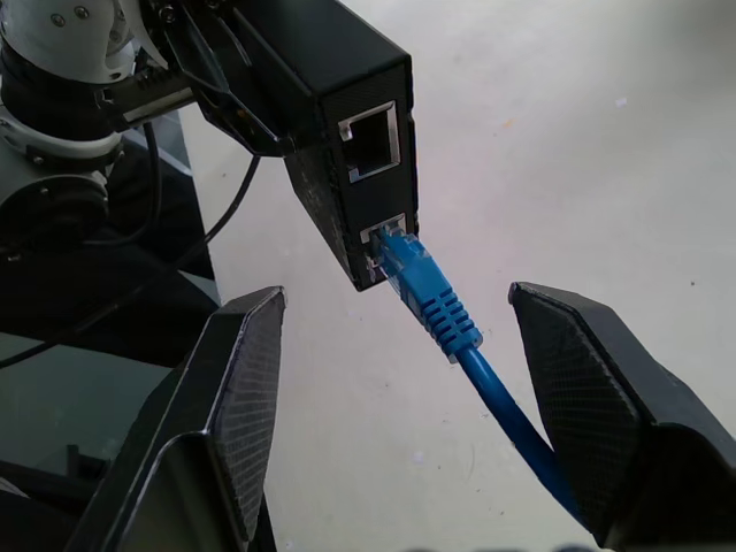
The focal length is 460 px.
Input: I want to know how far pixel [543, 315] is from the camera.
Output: Its depth is about 8.9 centimetres.
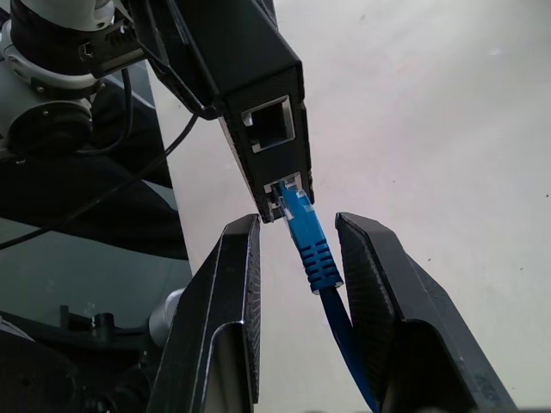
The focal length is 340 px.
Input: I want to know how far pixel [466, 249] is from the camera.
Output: Its depth is about 19.5 centimetres.
